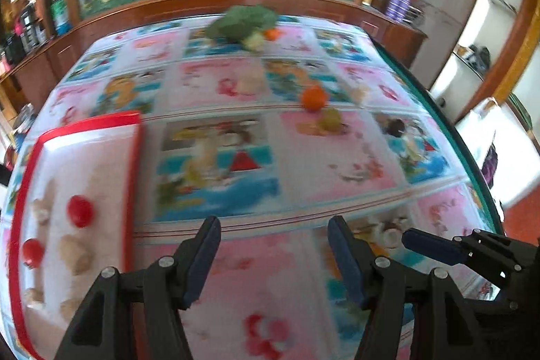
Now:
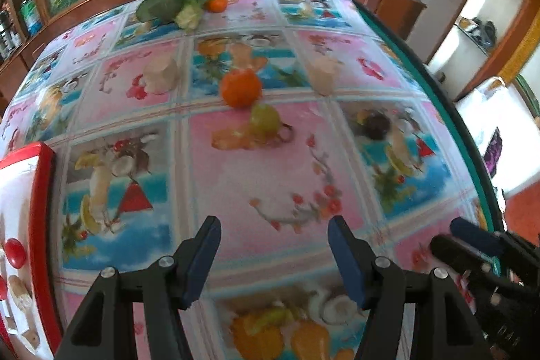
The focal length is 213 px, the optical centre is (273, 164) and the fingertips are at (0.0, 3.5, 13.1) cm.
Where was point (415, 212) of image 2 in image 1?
[427, 183]
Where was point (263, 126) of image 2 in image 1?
[330, 123]
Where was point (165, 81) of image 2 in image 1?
[253, 87]
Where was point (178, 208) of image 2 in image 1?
[283, 168]
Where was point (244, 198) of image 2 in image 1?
[324, 163]
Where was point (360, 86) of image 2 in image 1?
[383, 104]
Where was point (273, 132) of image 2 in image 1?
[336, 127]
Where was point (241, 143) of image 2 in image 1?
[317, 132]
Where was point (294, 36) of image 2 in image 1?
[334, 66]
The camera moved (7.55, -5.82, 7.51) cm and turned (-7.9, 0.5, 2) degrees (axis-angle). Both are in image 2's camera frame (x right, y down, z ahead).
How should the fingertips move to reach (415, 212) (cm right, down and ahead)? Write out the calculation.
In image 1: (427, 183)
Lens distortion: too large to triangulate
Depth ~ 16.0 cm
Right of the camera ~ 13.0 cm
Down from the camera ~ 4.4 cm
From the fingertips = (right, down, depth) - fingertips = (13.0, 4.4, 16.0) - (0.0, 3.5, 13.1) = (13.0, 0.9, 2.9) cm
Is that point where the fingertips would close? no
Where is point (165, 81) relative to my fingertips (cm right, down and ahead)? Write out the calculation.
In image 1: (253, 87)
Lens distortion: too large to triangulate
Depth ~ 17.6 cm
Right of the camera ~ -10.5 cm
Down from the camera ~ -8.0 cm
From the fingertips = (right, down, depth) - fingertips = (-10.5, -8.0, 17.6) - (0.0, 3.5, 13.1) = (-10.5, -11.5, 4.5) cm
Is that point where the fingertips would close? no
